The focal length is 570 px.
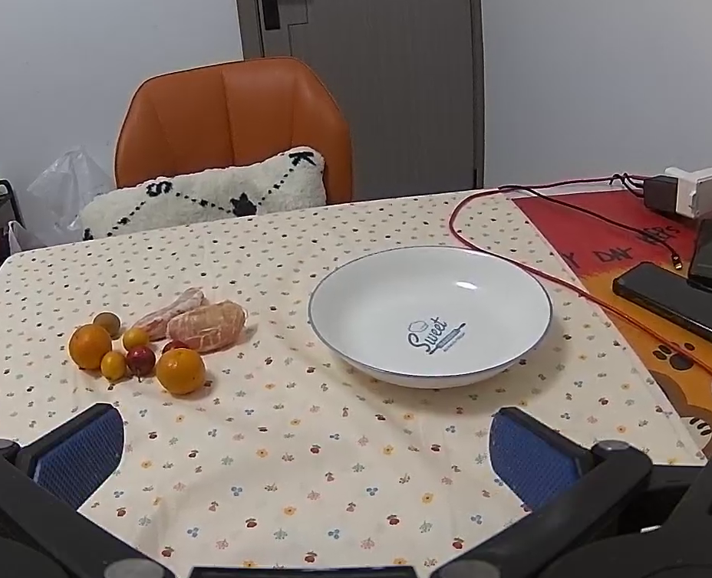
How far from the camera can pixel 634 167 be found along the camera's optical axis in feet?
3.957

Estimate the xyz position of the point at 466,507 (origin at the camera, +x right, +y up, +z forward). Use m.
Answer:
(0.072, -0.138, 0.339)

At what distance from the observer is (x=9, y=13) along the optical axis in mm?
1657

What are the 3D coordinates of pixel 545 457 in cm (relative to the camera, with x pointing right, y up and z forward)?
(3.8, -3.4, 10.7)

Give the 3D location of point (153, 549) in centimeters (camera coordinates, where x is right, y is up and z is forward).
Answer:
(-12.2, -16.4, 31.4)

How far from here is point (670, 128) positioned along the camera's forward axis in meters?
1.034

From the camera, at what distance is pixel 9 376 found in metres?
0.473

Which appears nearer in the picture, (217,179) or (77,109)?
(217,179)

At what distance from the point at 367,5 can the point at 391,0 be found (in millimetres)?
91

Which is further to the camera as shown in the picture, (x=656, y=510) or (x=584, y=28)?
(x=584, y=28)

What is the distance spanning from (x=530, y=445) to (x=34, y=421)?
17.23 inches

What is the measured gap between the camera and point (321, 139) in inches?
43.79

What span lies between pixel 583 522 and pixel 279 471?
0.326m

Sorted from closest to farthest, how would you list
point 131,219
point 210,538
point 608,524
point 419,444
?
point 608,524 → point 210,538 → point 419,444 → point 131,219

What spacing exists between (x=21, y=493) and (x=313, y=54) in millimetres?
2068

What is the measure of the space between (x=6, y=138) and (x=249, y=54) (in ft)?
3.352

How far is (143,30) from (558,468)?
6.916ft

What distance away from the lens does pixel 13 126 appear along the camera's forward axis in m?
1.868

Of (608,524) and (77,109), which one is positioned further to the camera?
(77,109)

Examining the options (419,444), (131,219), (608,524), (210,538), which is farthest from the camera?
(131,219)

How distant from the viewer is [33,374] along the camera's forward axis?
1.562ft

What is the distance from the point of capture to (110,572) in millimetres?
54

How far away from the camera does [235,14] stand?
1.834 m
